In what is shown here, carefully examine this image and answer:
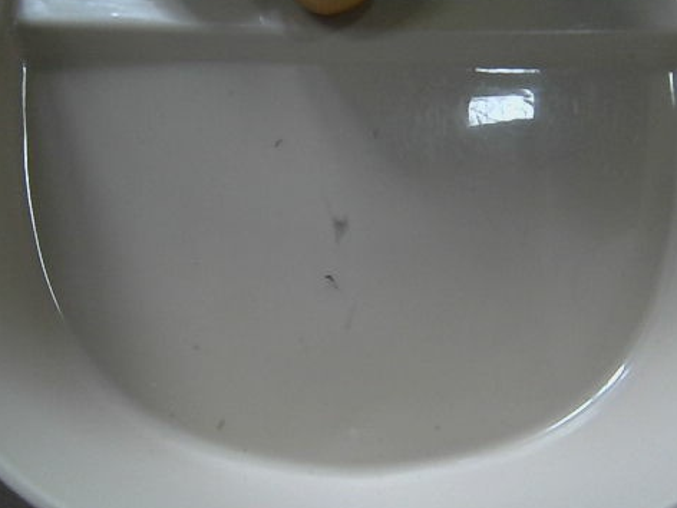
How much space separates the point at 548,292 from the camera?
20.7 cm

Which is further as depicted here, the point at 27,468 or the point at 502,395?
the point at 502,395

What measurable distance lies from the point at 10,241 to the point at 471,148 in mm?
148

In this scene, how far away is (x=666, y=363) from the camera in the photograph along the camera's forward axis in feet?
0.65

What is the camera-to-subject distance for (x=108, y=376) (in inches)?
8.04

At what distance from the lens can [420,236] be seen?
0.690 ft

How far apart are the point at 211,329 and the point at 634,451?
12.5 cm

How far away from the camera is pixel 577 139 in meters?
0.21

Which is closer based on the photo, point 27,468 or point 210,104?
point 27,468

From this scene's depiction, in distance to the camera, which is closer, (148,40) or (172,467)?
(172,467)

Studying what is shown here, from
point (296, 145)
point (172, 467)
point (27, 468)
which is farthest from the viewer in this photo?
point (296, 145)

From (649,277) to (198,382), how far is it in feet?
0.47

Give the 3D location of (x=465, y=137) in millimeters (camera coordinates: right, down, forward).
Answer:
(40, -37, 215)

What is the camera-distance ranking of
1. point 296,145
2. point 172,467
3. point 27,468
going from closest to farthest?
point 27,468 < point 172,467 < point 296,145

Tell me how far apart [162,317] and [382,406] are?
0.240 ft

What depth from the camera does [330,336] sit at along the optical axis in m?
0.20

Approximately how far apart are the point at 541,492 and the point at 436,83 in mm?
127

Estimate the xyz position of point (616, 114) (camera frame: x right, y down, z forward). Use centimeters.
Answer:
(8.8, -4.4, 21.5)

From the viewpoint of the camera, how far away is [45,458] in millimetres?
172

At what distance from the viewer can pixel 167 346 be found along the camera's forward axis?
8.09 inches

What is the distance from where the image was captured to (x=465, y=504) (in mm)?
182

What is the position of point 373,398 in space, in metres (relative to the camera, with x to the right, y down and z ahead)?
(0.011, 0.044, 0.203)

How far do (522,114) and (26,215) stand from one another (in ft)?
0.53
